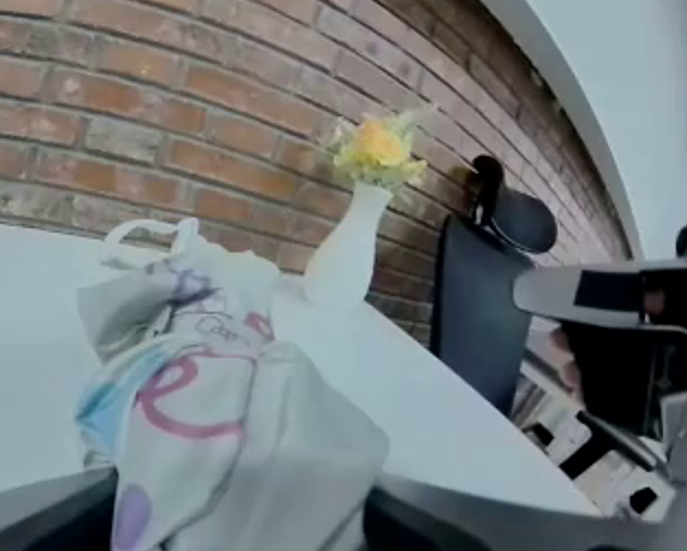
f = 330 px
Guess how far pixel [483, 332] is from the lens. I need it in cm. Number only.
77.9
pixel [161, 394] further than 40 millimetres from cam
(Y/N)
Y
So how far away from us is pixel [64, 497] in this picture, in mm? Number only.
53
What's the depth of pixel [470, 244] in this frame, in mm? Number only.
724
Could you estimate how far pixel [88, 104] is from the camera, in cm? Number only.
34.8
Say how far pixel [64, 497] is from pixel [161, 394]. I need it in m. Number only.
0.041
